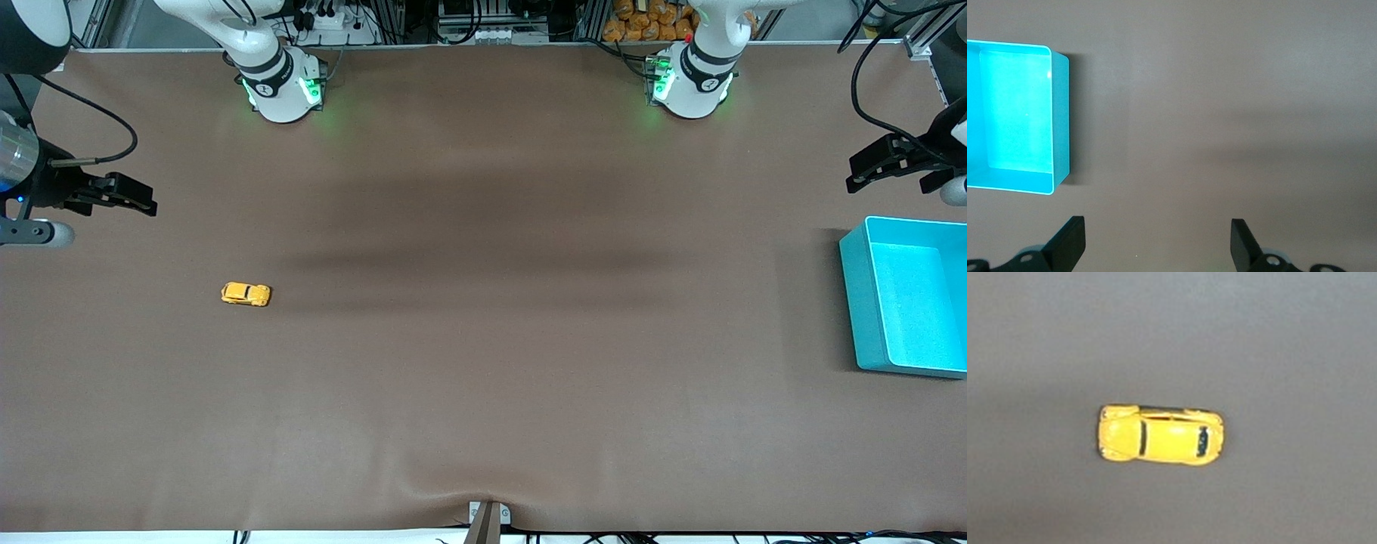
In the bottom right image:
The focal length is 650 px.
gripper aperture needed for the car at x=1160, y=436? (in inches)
1.8 in.
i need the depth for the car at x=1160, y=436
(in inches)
21.3 in.
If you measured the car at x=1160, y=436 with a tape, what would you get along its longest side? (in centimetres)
10.8 cm.
